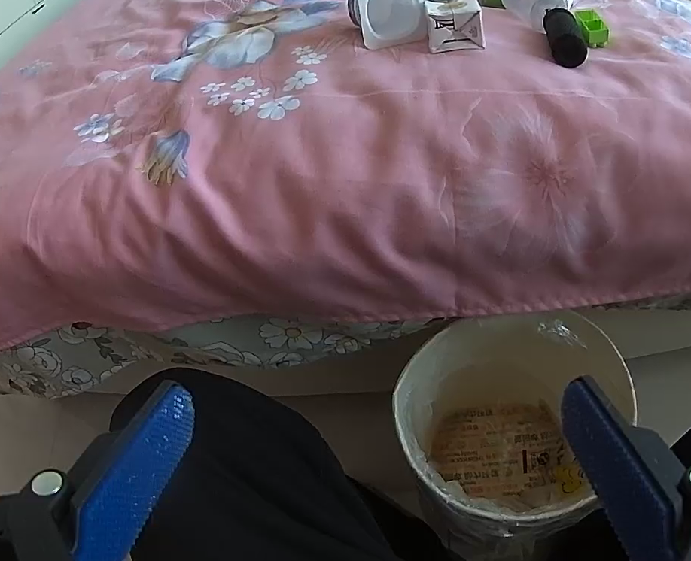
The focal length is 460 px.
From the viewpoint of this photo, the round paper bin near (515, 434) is 65.9 cm away.
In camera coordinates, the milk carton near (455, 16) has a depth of 32.7 cm.
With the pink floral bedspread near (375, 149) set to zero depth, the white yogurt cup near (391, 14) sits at 5.2 cm.
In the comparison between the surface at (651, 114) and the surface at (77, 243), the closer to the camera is the surface at (651, 114).
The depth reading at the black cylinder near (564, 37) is 30.9 cm.
